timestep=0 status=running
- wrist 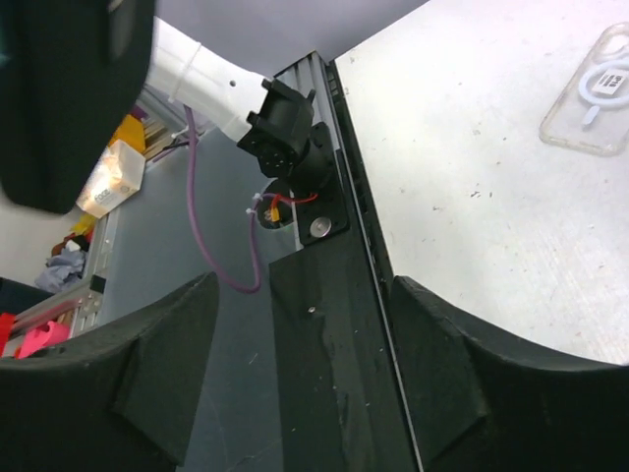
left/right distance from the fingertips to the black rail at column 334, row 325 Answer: I'd say 2.7 cm to the right.
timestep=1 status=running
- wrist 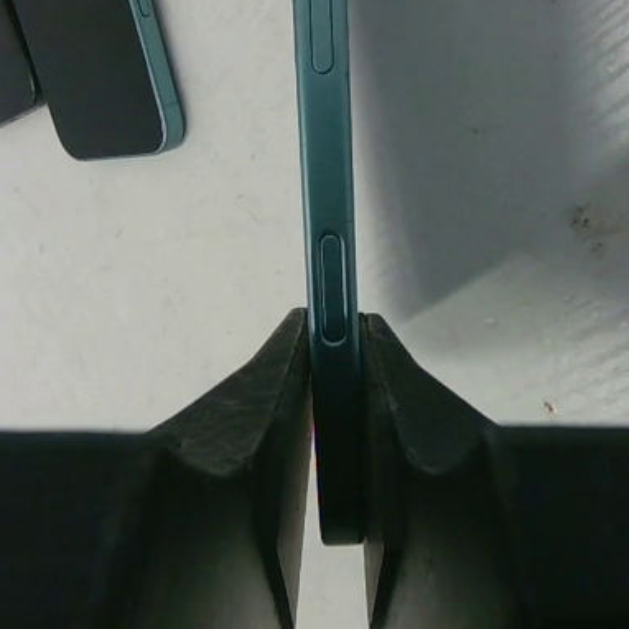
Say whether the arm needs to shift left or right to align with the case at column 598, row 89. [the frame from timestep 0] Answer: Right, I think.
